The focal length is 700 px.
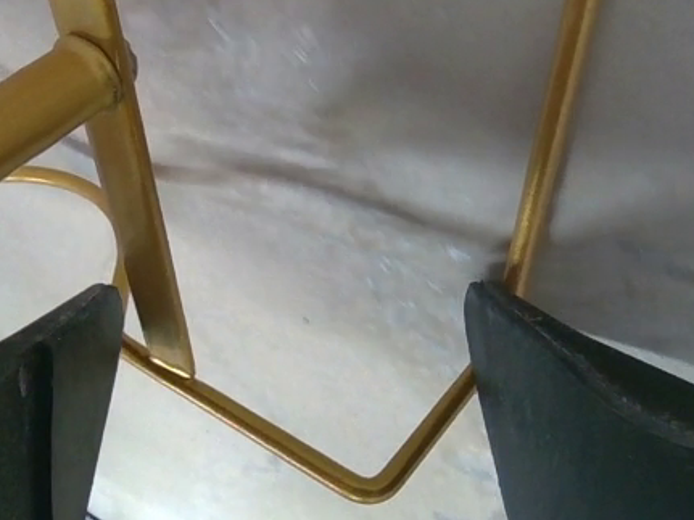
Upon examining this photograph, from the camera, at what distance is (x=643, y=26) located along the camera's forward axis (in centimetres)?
10.1

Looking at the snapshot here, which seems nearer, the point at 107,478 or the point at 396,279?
the point at 396,279

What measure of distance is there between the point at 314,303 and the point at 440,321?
37 millimetres

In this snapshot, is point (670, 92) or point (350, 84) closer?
point (670, 92)

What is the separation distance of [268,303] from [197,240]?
2.7 centimetres

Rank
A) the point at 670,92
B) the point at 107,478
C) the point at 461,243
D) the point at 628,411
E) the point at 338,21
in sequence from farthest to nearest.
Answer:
1. the point at 107,478
2. the point at 461,243
3. the point at 338,21
4. the point at 670,92
5. the point at 628,411

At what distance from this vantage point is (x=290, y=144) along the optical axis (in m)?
0.152

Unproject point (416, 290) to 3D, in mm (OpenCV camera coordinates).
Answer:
(16, 7, 163)

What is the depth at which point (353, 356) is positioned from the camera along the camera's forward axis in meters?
0.194

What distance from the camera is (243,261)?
0.192 m

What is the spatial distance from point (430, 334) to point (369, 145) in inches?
2.07

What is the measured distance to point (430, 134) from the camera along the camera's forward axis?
13.2 centimetres

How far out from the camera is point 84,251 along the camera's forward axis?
23.9 centimetres

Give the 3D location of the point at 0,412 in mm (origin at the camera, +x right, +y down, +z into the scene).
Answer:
(-45, 20, 88)

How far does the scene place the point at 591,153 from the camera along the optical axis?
0.387 ft

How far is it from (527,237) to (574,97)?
0.031 metres

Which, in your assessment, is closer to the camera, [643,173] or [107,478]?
[643,173]

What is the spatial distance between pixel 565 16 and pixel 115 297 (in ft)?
0.322

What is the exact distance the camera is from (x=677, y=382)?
95 millimetres

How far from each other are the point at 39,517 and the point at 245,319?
112mm

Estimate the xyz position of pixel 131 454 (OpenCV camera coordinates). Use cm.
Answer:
(-11.2, 10.0, 35.9)

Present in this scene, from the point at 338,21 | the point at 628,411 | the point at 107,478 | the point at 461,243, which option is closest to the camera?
the point at 628,411

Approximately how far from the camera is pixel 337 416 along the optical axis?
22.1 centimetres
